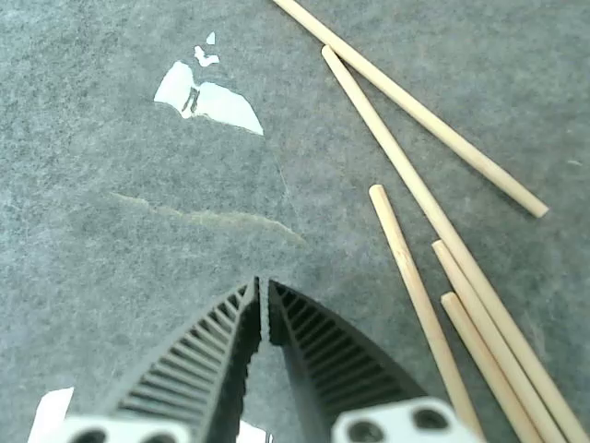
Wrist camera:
Question: distance from camera to the white torn scrap located at (210, 97) in cm?
Answer: Approximately 17.5 centimetres

Question: what is distance of point (377, 298) to the camera
I need it in cm.
Answer: Approximately 14.8 centimetres

Question: camera to point (162, 370) distance pls
I need it in cm.
Answer: Approximately 9.0 centimetres

Question: Identify whichever of point (234, 400) and point (576, 172) lies farther from the camera.
Answer: Point (576, 172)

Question: Let me know the depth of point (577, 346). I need it in cm.
Answer: Approximately 13.7 centimetres

Question: Please compute the straight-line distance between point (234, 400) and the white torn scrap located at (210, 97). I need it in cm.
Answer: Approximately 12.3 centimetres

